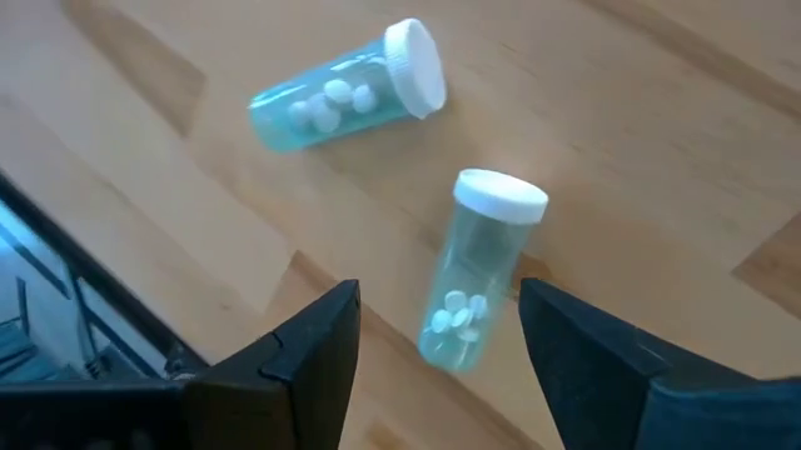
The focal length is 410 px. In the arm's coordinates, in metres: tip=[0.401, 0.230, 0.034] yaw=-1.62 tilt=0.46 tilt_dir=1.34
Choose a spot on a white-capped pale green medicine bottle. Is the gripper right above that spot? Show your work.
White-capped pale green medicine bottle: pixel (502, 204)
Spot straight below the gripper: (472, 268)
Error right in the picture ≈ 0.009 m
Error up in the picture ≈ 0.022 m
Picture right, in the arm's axes = (cos(yaw), sin(yaw)) = (cos(-1.62), sin(-1.62)) = (-0.049, -0.999)
Picture up, in the arm's axes = (-sin(yaw), cos(yaw)) = (0.999, -0.049)
Move = error right × picture right + error up × picture up = 0.009 × (-0.049, -0.999) + 0.022 × (0.999, -0.049) = (0.022, -0.010) m
New position = tip + move = (0.401, 0.230) + (0.022, -0.010) = (0.423, 0.220) m
Length of the move = √(0.022² + (-0.010)²) = 0.024 m
Lined up (within 0.02 m)? 0.024 ≥ 0.02, so no
